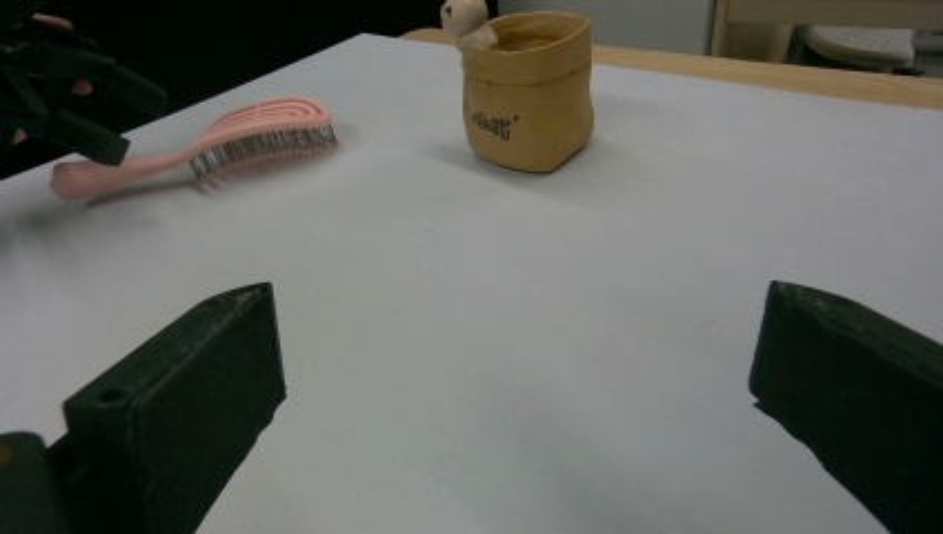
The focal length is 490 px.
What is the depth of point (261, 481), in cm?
17.8
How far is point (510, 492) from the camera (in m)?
0.159
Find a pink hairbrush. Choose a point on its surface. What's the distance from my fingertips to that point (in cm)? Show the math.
Where the fingertips would meet: pixel (508, 294), depth ≈ 11.2 cm
Pink hairbrush: pixel (279, 127), depth ≈ 37.1 cm
Ahead = object depth − fingertip depth = 37.1 − 11.2 = 25.9 cm
Right of the fingertips ≈ -15.6 cm
Down from the fingertips ≈ -11.3 cm
Total distance = √(ahead² + right² + down²) = √(25.9² + (-15.6)² + (-11.3)²) = 32.3 cm
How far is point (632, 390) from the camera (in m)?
0.179
